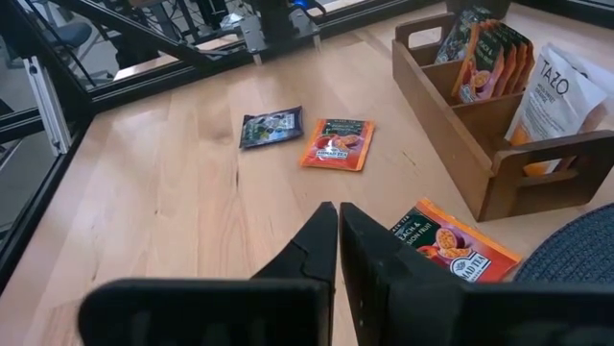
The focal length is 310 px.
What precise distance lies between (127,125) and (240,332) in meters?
0.517

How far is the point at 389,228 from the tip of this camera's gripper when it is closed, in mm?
146

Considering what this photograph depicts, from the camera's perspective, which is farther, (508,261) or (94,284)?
(94,284)

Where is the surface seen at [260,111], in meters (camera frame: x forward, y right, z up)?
(0.415, -0.059, 0.081)

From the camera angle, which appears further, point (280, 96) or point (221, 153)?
point (280, 96)

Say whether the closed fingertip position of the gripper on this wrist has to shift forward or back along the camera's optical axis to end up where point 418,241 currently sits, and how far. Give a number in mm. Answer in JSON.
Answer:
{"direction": "forward", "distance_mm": 116}

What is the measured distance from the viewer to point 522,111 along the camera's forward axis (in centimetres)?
24.4

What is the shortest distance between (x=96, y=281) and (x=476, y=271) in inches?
11.73

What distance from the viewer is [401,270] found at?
0.064 m

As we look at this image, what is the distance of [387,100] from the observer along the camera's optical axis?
1.211 feet

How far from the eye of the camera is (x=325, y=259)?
0.069 meters

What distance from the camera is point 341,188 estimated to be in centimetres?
28.2

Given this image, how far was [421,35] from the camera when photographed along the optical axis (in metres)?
0.431

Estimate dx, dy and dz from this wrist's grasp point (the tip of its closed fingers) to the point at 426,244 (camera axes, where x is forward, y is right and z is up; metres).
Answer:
(0.113, 0.076, -0.033)

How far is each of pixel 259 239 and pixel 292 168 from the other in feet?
0.281

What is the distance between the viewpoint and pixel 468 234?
0.722ft

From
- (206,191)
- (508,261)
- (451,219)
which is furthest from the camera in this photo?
(206,191)

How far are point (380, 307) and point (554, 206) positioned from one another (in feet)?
0.735

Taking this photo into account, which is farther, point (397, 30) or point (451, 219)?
point (397, 30)

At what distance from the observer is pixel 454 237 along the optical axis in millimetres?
221

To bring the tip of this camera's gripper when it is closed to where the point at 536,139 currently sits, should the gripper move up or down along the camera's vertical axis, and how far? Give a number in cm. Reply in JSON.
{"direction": "up", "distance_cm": 4.2}

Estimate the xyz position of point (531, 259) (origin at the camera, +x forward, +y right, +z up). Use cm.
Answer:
(19.9, 14.6, -5.7)

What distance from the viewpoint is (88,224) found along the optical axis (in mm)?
323

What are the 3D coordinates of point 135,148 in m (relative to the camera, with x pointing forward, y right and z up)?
(0.417, -0.227, 0.031)

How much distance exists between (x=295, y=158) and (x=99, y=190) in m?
0.237

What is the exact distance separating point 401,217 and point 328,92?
22.2 cm

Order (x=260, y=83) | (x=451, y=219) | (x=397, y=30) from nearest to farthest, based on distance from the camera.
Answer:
1. (x=451, y=219)
2. (x=397, y=30)
3. (x=260, y=83)
